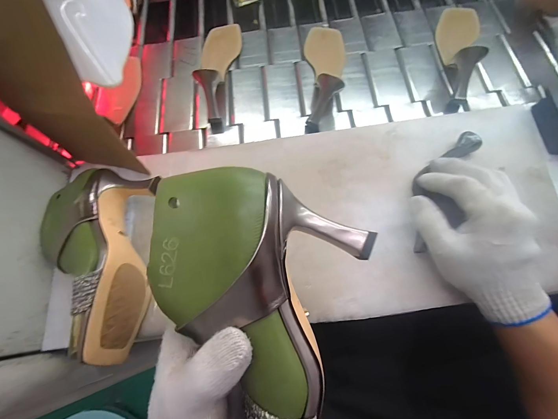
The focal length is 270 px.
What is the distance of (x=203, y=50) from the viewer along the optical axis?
1.709 ft

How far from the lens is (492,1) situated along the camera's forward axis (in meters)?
0.534

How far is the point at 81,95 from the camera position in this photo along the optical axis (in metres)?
0.269

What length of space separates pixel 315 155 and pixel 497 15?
50.8 cm

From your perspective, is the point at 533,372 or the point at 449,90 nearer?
the point at 533,372

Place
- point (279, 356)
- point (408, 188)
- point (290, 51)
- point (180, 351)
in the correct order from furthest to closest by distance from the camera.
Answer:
point (290, 51) → point (408, 188) → point (180, 351) → point (279, 356)

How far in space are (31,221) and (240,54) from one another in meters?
0.436

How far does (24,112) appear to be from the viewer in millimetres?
306

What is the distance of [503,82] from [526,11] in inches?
6.91

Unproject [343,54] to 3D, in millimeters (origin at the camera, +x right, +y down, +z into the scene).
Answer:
(122, -293, 507)

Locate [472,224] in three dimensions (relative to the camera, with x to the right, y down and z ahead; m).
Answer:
(0.188, 0.015, 0.260)

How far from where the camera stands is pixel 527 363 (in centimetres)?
25.6

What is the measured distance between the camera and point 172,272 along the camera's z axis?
17.5 cm

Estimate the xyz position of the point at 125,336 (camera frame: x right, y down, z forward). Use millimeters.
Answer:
(-161, 133, 280)

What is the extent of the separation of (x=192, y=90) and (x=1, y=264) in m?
0.373

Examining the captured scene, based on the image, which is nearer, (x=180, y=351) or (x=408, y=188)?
(x=180, y=351)

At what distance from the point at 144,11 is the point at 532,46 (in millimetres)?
785

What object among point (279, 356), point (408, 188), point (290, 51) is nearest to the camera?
point (279, 356)

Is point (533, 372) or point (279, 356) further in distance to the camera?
point (533, 372)

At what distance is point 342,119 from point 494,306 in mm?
339

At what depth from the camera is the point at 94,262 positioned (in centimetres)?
26.1

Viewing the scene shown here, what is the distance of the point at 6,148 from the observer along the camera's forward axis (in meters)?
0.296

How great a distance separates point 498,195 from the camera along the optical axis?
0.860 feet
